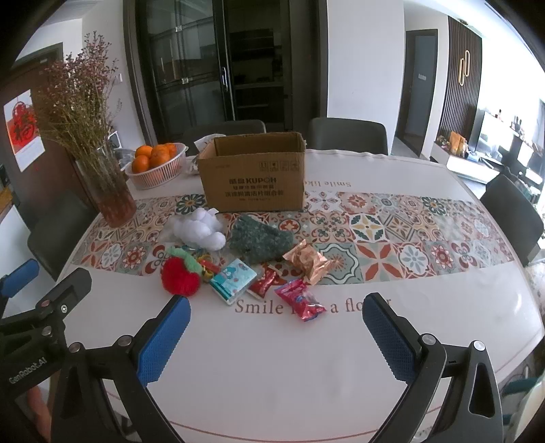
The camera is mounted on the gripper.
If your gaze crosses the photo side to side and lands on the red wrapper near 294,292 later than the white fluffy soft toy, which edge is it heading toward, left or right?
right
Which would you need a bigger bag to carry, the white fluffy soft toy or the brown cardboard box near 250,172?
the brown cardboard box
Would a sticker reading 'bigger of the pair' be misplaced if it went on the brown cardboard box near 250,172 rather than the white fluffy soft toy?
no
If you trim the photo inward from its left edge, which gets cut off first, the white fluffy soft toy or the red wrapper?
the white fluffy soft toy
